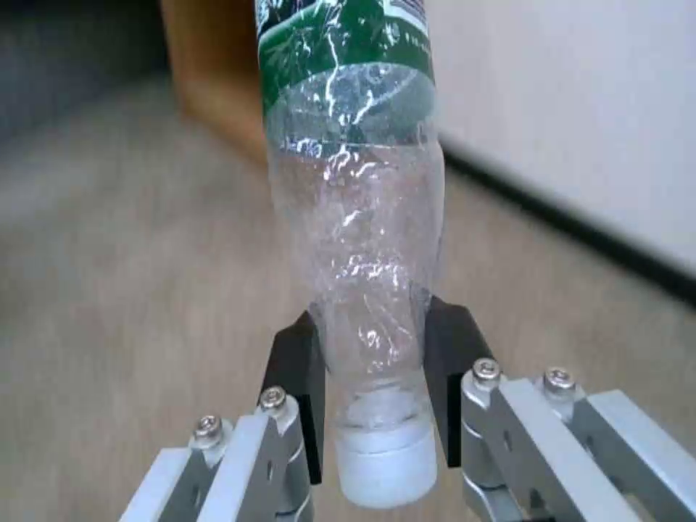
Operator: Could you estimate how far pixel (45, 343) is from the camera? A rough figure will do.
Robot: About 19 inches.
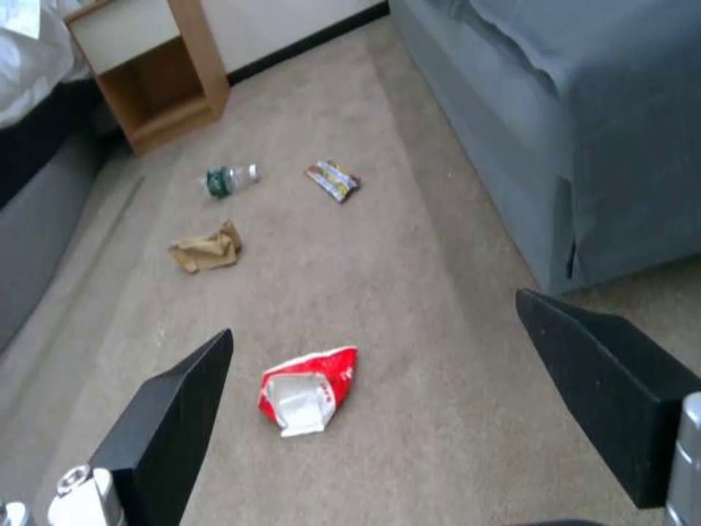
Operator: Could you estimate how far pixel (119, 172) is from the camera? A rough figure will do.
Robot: About 58 inches.
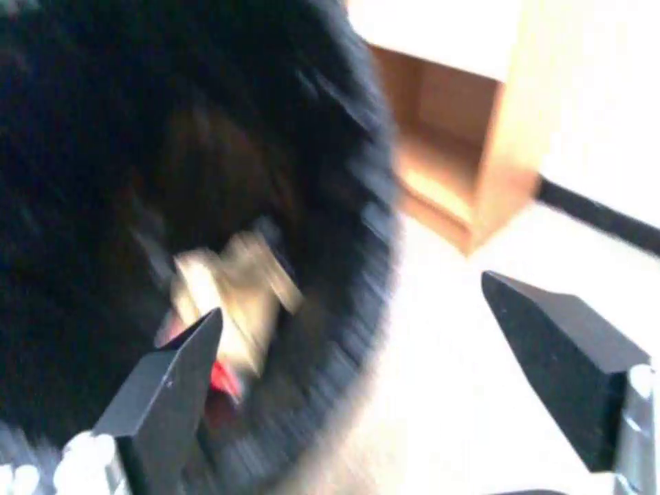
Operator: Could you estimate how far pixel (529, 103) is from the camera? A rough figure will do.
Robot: About 25 inches.
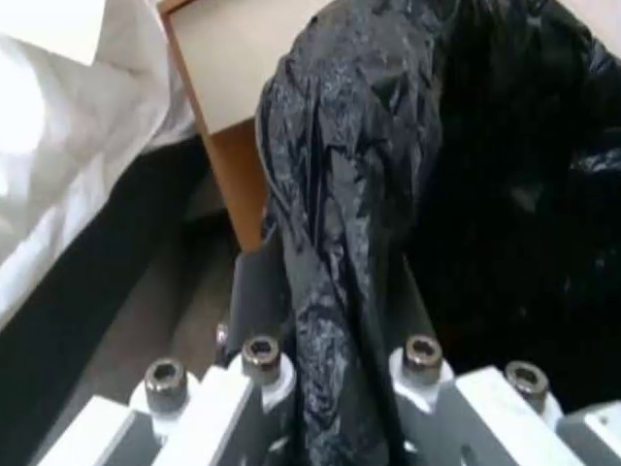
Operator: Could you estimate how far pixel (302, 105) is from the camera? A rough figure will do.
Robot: About 5 inches.
